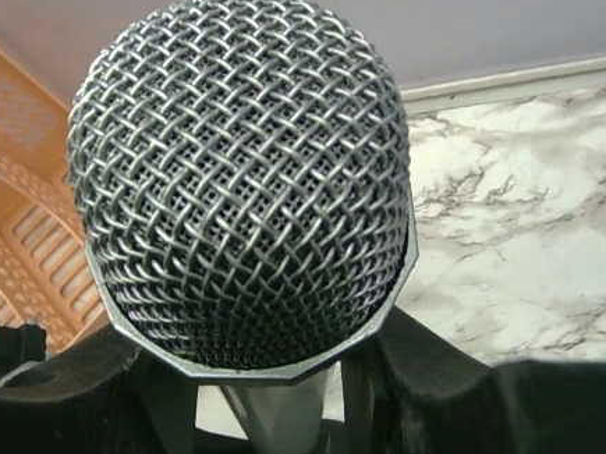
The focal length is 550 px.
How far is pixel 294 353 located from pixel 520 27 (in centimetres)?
48.7

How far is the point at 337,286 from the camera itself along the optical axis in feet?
0.26

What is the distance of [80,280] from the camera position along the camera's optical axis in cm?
57.5

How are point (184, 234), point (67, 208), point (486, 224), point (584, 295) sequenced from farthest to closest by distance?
point (67, 208)
point (486, 224)
point (584, 295)
point (184, 234)

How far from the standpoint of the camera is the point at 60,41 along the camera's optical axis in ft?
1.68

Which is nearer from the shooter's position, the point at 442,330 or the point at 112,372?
the point at 112,372

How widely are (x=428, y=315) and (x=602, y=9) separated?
30.4cm

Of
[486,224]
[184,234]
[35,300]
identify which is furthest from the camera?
[35,300]

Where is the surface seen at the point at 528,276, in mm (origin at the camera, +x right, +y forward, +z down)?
(182, 442, 40)

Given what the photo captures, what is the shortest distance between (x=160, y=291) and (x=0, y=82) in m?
0.56

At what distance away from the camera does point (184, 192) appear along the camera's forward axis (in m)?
0.07

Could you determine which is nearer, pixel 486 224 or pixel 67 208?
pixel 486 224

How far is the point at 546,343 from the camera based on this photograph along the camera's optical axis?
418 mm

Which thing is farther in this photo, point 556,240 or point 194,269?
point 556,240

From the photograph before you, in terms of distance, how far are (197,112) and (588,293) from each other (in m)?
0.43

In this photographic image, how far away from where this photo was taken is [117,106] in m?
0.07

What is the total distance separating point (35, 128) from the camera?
588 mm

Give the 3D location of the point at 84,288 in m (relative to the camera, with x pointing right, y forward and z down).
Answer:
(-0.227, 0.569, 0.064)

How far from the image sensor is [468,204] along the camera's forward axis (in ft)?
1.58

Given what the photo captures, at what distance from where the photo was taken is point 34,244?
2.014 ft

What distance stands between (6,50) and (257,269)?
55.0 centimetres

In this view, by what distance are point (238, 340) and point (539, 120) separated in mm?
489

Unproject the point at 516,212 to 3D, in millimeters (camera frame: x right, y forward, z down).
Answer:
(182, 467, -13)
